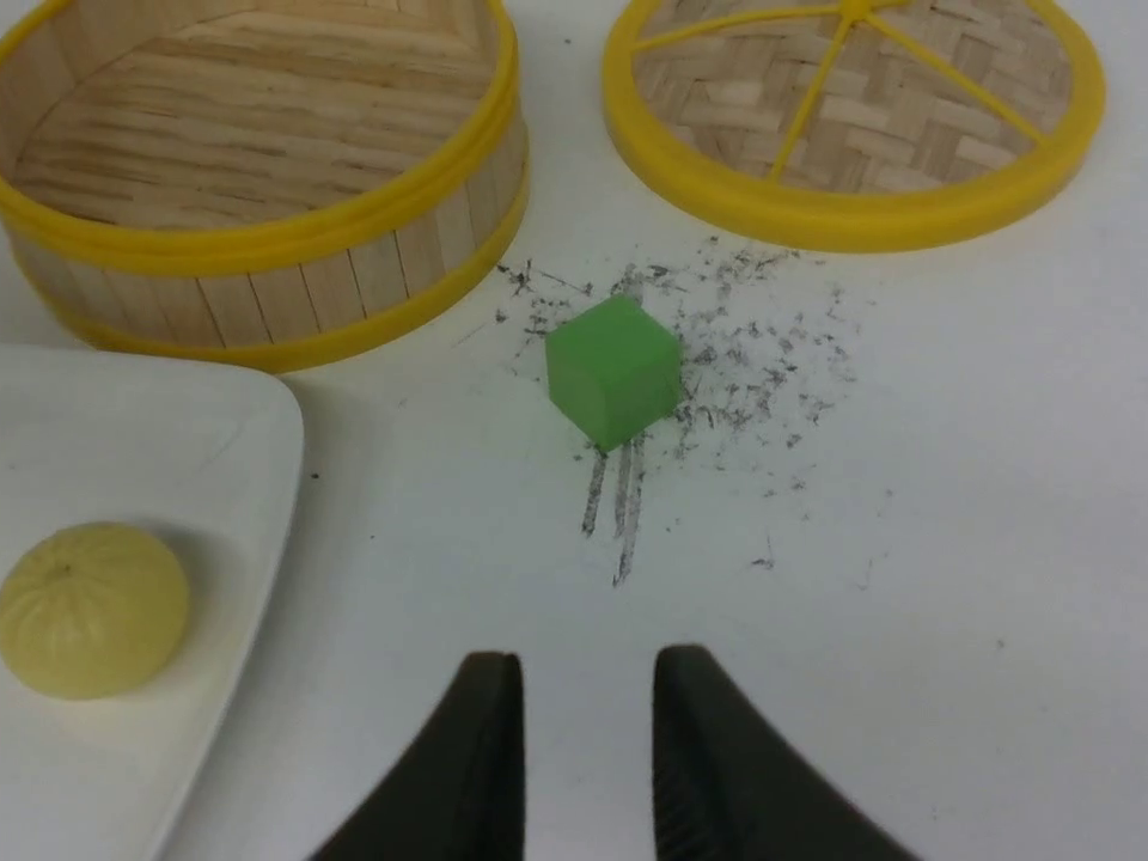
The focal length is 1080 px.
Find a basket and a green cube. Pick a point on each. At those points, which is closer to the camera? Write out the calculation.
Basket: at (249, 157), depth: about 45.8 cm
Green cube: at (610, 354), depth: about 36.6 cm
Compare the depths: 36.6 < 45.8
Closer to the camera: green cube
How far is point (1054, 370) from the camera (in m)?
0.40
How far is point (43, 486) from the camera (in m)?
0.38
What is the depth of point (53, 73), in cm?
47.3
